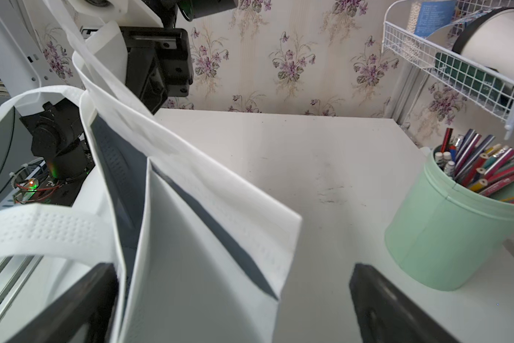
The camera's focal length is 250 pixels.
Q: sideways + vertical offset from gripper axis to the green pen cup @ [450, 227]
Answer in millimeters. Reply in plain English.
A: It's 256 mm right and 131 mm down.
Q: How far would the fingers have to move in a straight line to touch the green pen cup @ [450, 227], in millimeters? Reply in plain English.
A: About 326 mm.
